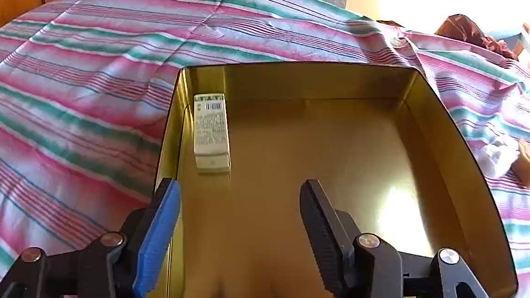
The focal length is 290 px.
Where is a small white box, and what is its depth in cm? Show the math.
Pixel: (211, 131)
Opposite edges: (193, 133), (227, 132)
Size in the image = sqrt((227 - 193)^2 + (133 - 132)^2) = 34 px
Real size: about 3.1 cm
Depth = focal length * real size / size in the image = 290 * 3.1 / 34 = 26.4 cm
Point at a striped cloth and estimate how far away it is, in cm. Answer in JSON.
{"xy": [55, 86], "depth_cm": 34.3}
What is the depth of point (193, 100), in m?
0.305
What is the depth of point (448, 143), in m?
0.235
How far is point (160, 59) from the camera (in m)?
0.380
